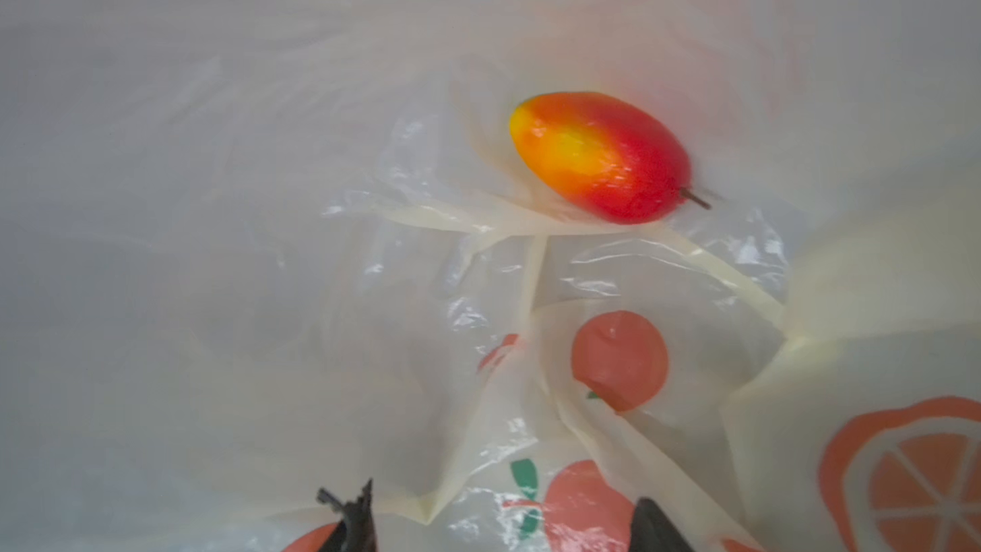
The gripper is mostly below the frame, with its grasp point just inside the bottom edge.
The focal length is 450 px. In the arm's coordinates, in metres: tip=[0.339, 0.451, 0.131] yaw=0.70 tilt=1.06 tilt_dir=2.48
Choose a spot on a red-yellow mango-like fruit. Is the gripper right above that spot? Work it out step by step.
Red-yellow mango-like fruit: pixel (602, 156)
Spot straight below the gripper: (591, 546)
Gap right in the image ~ 0.026 m
Gap up in the image ~ 0.148 m
Image right, in the arm's axes = (cos(yaw), sin(yaw)) = (cos(0.70), sin(0.70)) = (0.765, 0.644)
Image up, in the arm's axes = (-sin(yaw), cos(yaw)) = (-0.644, 0.765)
Move = gap right * image right + gap up * image up = 0.026 * (0.765, 0.644) + 0.148 * (-0.644, 0.765) = (-0.075, 0.130) m
Target = tip + move = (0.339, 0.451) + (-0.075, 0.130) = (0.264, 0.581) m
Length of the move = sqrt((-0.075)**2 + 0.130**2) = 0.150 m
Lined up (within 0.02 m)? 0.150 >= 0.02, so no
